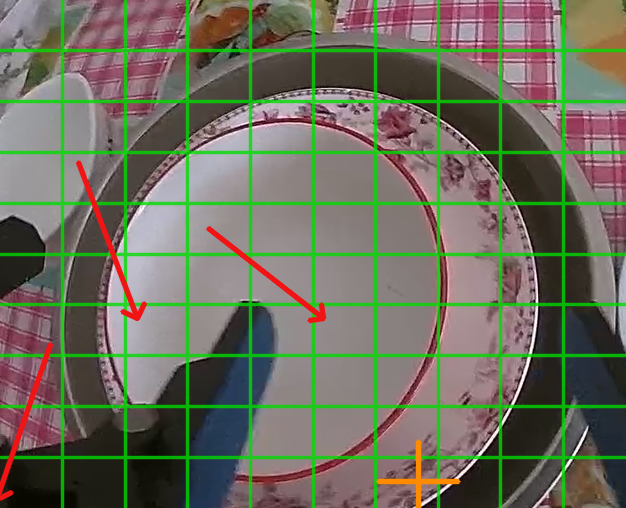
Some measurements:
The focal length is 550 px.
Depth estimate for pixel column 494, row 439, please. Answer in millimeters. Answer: 166 mm
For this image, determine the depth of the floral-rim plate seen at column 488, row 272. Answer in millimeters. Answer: 200 mm
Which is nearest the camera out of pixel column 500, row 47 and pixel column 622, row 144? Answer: pixel column 622, row 144
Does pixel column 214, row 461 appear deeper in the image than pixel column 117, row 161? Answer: nope
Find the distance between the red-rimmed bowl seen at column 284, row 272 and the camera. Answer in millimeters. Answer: 247 mm
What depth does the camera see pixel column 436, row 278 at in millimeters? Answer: 217 mm
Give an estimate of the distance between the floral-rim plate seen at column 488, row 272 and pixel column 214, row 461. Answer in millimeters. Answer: 145 mm
